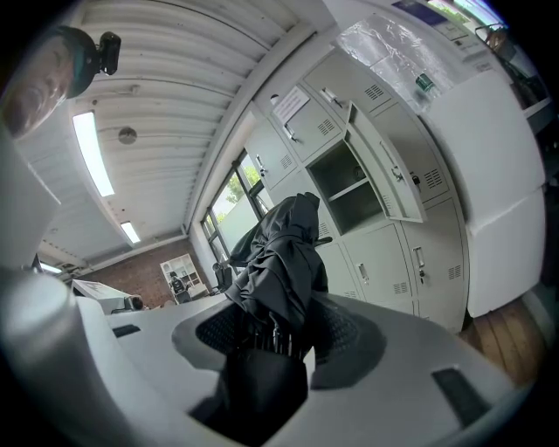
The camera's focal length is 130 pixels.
Question: What is the true 3D distance from point (202, 262) to the umbrella seen at (280, 271)? Report lengths in metres. Just the number.
Answer: 4.62

Question: How far does the camera sit from the umbrella seen at (280, 271)? Report lengths in metres. Just the number.
Answer: 0.08

Question: Where along the depth axis is point (201, 179), counting from the camera? Report lengths in metres. Just the number.
Answer: 2.26

Question: For point (213, 195) and point (218, 288), which is farther from the camera?
Answer: point (213, 195)

